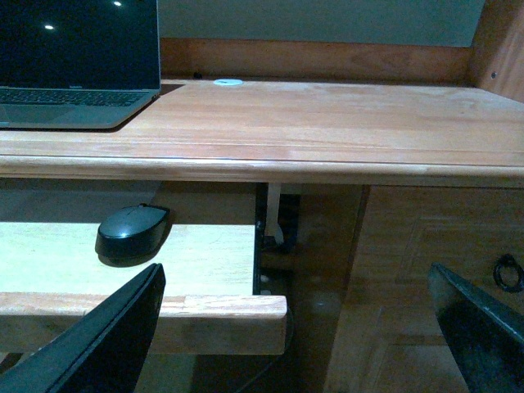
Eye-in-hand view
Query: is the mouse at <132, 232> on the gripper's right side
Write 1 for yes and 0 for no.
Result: 0
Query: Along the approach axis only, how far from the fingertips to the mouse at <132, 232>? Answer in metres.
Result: 0.175 m or so.
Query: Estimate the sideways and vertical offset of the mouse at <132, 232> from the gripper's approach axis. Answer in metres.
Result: It's 0.132 m left and 0.111 m down.
